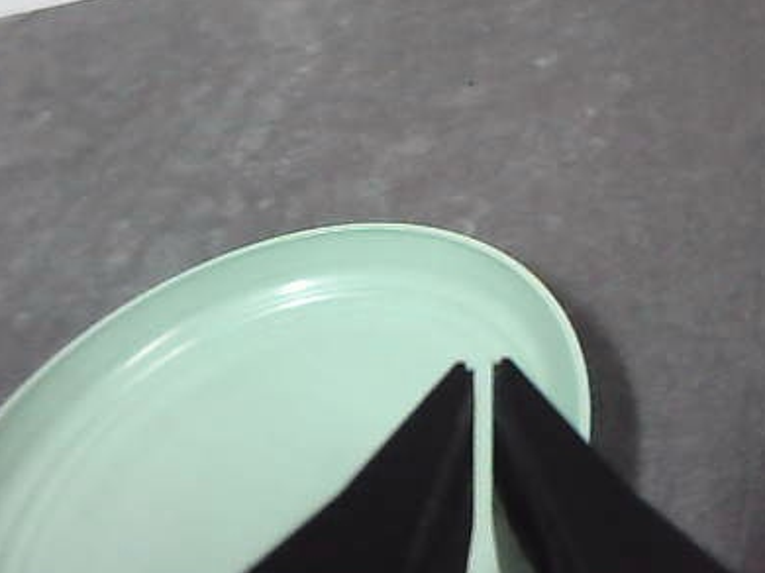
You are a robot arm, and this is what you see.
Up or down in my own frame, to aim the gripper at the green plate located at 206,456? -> It's down.
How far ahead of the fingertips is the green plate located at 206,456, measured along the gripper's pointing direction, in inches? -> 5.1 inches from the fingertips.
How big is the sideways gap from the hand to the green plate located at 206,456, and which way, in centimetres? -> Roughly 8.8 centimetres left.
